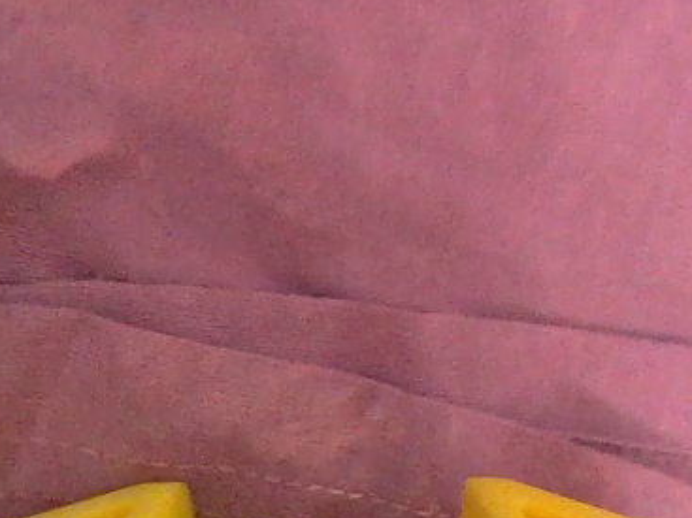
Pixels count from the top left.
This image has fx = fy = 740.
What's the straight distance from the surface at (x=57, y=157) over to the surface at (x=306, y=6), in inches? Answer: Roughly 1.4 in.
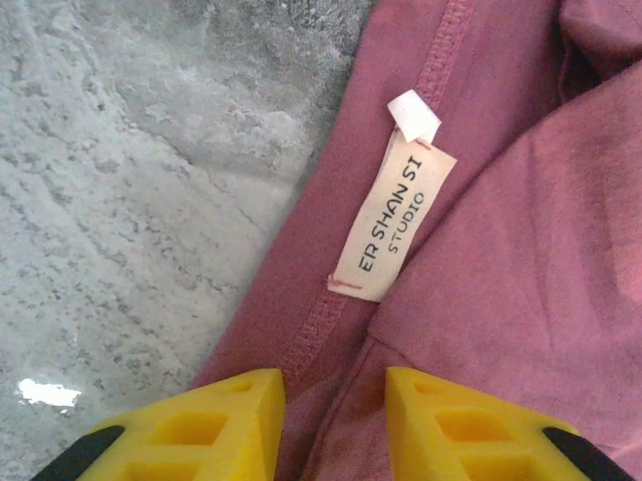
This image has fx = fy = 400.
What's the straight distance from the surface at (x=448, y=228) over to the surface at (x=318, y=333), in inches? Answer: Roughly 1.7 in.
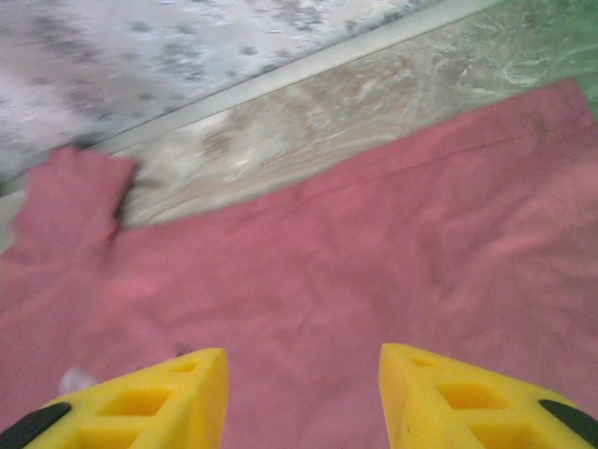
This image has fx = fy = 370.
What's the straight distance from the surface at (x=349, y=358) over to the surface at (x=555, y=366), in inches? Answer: Roughly 4.7 in.
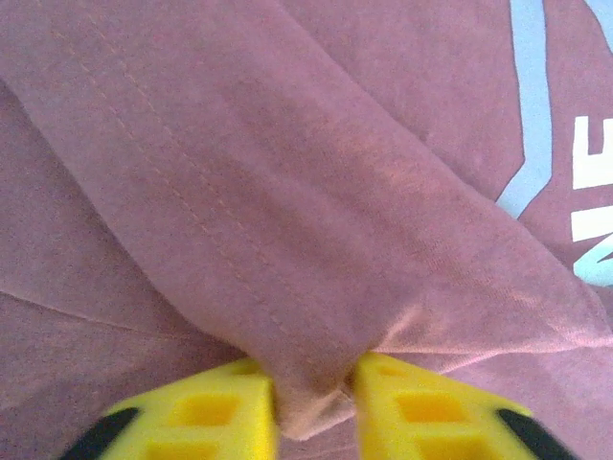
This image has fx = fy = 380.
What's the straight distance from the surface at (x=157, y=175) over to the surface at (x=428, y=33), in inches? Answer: Roughly 3.1 in.
